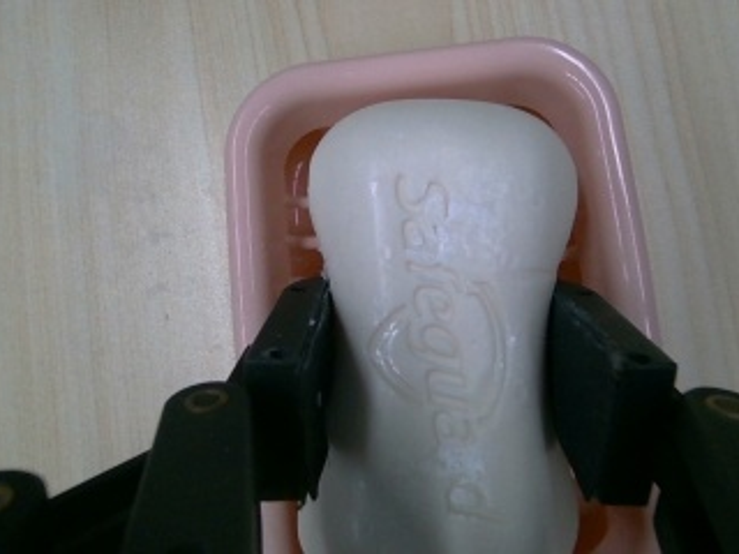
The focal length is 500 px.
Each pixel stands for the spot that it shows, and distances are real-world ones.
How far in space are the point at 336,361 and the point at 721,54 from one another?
138mm

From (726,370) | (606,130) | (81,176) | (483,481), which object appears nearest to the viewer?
(483,481)

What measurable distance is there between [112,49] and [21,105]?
3.2cm

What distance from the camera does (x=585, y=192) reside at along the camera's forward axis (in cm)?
10.7

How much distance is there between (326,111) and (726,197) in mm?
108

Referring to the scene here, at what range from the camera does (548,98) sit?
0.107 m

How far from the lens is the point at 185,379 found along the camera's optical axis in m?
0.139

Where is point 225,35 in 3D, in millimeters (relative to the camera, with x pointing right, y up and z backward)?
(-43, 71, -149)

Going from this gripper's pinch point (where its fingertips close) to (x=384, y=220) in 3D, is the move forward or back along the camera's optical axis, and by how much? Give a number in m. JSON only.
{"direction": "back", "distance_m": 0.037}

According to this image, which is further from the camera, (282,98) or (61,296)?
(61,296)

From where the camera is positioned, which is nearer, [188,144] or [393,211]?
[393,211]

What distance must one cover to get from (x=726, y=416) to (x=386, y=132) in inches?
2.38

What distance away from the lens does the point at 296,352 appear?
0.230 ft

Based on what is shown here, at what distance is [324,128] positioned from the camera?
0.367ft

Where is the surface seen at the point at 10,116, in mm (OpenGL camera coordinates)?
(-108, 48, -153)

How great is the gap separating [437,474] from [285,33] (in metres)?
0.131

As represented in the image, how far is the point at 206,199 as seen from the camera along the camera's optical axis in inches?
5.67

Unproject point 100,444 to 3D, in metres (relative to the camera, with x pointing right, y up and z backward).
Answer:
(-0.074, -0.046, -0.139)

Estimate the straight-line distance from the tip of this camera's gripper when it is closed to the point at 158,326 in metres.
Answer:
0.077

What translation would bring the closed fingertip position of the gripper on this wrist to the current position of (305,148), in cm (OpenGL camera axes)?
(-2.6, 3.5, 0.0)

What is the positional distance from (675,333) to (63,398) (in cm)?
16.7

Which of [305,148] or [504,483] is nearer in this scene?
[504,483]

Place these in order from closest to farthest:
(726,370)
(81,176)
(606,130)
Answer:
(606,130), (726,370), (81,176)

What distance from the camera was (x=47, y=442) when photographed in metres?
0.141

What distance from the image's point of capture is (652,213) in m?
0.133

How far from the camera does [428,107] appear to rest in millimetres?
81

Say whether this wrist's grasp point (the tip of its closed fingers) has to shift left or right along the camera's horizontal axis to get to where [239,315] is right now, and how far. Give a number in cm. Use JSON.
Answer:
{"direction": "left", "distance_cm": 3.9}
